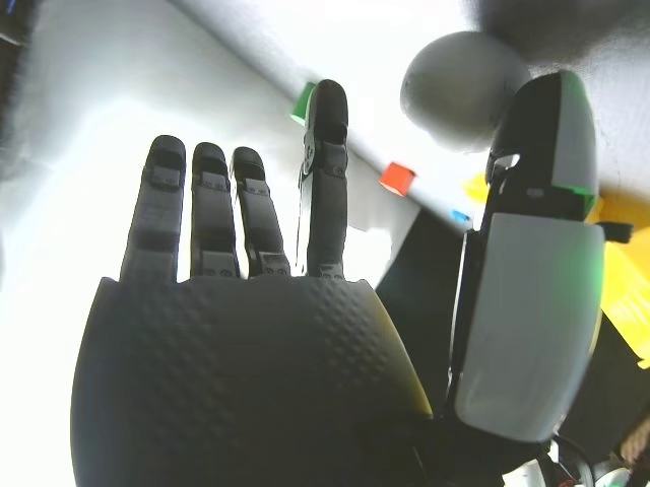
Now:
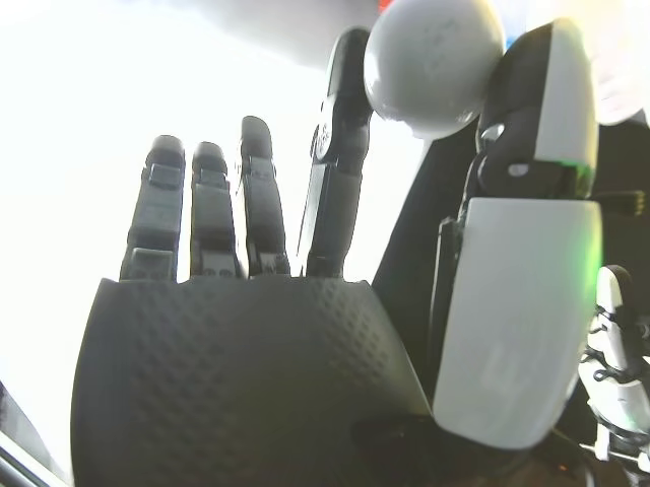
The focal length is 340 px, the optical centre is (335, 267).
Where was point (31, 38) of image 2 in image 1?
[138, 138]
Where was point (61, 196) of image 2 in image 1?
[102, 251]
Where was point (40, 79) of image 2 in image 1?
[130, 165]
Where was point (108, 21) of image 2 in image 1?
[194, 141]
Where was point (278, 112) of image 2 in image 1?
[286, 224]
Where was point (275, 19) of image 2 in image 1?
[301, 164]
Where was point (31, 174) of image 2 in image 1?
[89, 229]
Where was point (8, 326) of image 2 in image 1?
out of view
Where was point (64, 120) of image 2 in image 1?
[133, 196]
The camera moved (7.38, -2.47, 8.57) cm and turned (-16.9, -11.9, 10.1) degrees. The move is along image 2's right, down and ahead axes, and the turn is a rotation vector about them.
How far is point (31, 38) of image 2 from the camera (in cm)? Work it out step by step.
Match in image 1: (138, 138)
Lens distortion: too large to triangulate
Depth by eye ≈ 25.2 cm
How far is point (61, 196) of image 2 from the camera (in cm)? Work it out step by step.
Match in image 1: (102, 251)
Lens distortion: too large to triangulate
Depth by eye ≈ 31.3 cm
